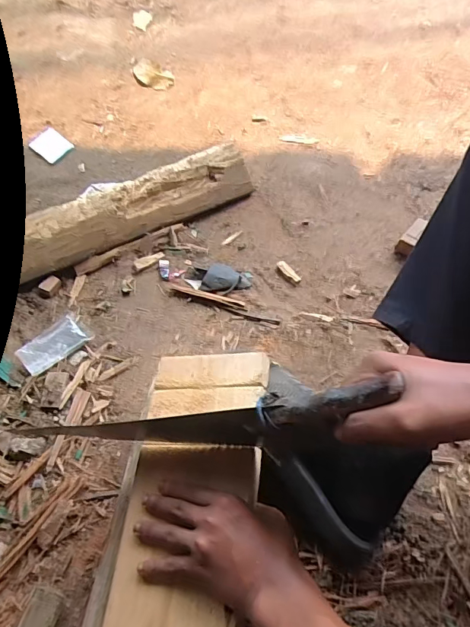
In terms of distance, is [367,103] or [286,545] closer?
[286,545]

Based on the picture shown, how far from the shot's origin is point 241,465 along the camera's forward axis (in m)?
0.42

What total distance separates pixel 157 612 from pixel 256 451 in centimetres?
16.0

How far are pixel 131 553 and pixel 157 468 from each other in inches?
3.07

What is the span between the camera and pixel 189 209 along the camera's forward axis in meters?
0.72

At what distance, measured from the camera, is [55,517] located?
0.51 metres

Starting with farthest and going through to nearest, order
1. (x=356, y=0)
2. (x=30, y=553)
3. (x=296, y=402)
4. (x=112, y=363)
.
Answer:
(x=356, y=0)
(x=112, y=363)
(x=30, y=553)
(x=296, y=402)

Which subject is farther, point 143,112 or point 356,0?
point 356,0

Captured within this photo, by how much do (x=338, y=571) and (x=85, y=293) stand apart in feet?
1.69

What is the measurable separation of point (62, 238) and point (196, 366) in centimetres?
35.0

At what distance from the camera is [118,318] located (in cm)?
65.9

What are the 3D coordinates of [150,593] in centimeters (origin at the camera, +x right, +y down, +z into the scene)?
(-7.6, 25.0, 38.6)

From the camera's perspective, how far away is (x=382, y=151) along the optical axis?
0.79 m

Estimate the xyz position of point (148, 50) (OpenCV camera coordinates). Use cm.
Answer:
(-19.4, -59.0, 97.2)

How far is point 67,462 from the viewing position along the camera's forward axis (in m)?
0.56

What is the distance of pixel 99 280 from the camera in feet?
2.27

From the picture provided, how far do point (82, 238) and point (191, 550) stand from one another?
1.623ft

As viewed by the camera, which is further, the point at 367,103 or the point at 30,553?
the point at 367,103

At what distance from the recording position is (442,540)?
49.2cm

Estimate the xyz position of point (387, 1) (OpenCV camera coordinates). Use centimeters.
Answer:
(35.7, -73.0, 101.4)

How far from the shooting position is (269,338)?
629 mm

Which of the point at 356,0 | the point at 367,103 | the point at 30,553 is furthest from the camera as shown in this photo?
the point at 356,0

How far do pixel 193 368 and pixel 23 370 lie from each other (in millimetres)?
298
